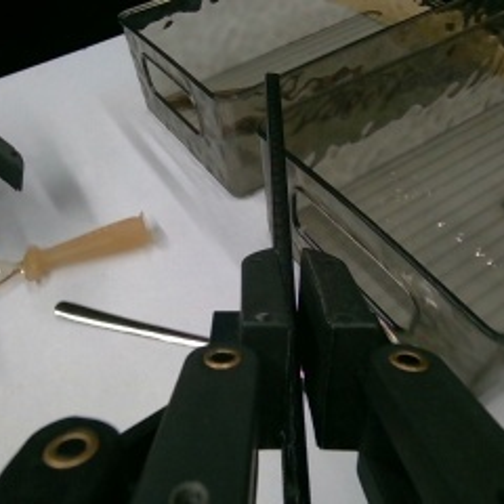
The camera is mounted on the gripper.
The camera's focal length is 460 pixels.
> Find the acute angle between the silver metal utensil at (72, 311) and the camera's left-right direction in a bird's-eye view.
~18 degrees
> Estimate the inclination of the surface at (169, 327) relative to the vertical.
~90 degrees
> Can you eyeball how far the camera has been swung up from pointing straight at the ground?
~40 degrees
